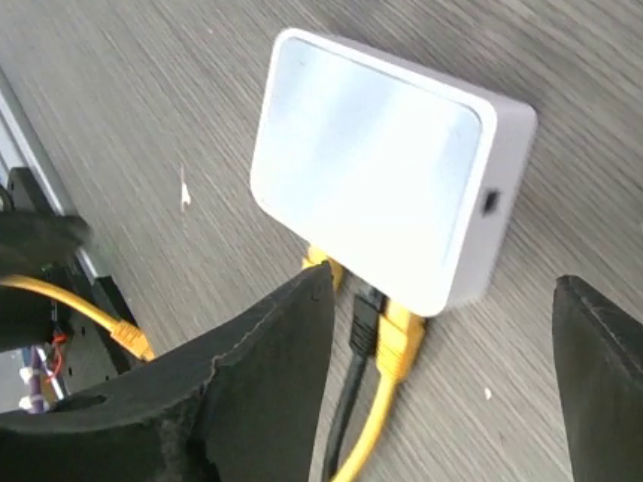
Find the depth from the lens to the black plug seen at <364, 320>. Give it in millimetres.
231 mm.

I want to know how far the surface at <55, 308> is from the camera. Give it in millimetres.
446 mm.

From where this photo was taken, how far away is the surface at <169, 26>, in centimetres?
34.1 cm, roughly.

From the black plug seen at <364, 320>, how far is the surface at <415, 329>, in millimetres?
~20 mm

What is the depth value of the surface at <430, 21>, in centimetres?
Close to 21.0 cm.

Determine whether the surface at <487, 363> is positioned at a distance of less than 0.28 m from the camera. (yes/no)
yes

